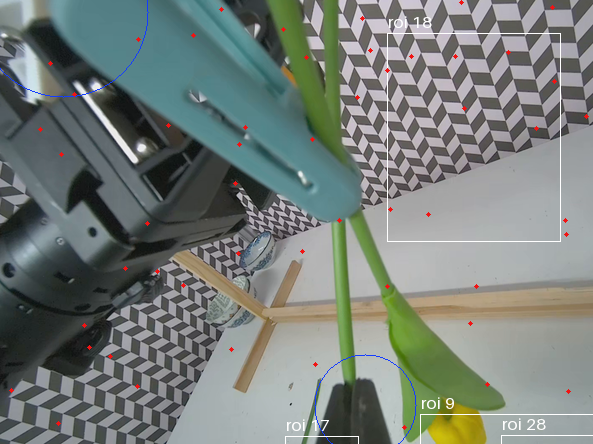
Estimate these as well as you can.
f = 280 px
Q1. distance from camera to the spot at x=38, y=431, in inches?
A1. I'd estimate 21.8 inches.

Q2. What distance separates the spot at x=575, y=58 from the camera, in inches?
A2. About 12.7 inches.

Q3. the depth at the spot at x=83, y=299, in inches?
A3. The spot at x=83, y=299 sits about 5.8 inches away.

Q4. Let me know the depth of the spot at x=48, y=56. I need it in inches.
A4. It's about 3.8 inches away.

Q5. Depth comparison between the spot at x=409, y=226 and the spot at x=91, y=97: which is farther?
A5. The more distant is the spot at x=409, y=226.

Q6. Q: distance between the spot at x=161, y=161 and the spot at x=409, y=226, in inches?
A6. About 18.2 inches apart.

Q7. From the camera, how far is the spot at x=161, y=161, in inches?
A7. Estimated at 4.0 inches.

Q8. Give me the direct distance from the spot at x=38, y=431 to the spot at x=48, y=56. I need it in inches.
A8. Just about 28.0 inches.

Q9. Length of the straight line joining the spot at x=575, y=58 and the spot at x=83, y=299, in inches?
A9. My estimate is 21.3 inches.

